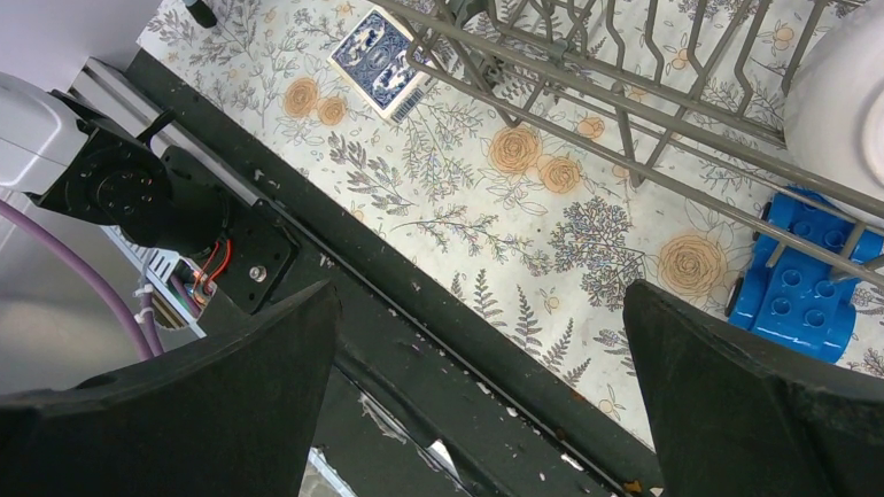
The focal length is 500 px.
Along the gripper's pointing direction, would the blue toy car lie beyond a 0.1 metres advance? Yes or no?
No.
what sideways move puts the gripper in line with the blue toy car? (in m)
Right 0.160 metres.
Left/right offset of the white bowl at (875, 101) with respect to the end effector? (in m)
Right 0.153 metres.
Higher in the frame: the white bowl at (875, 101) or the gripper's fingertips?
The white bowl at (875, 101).
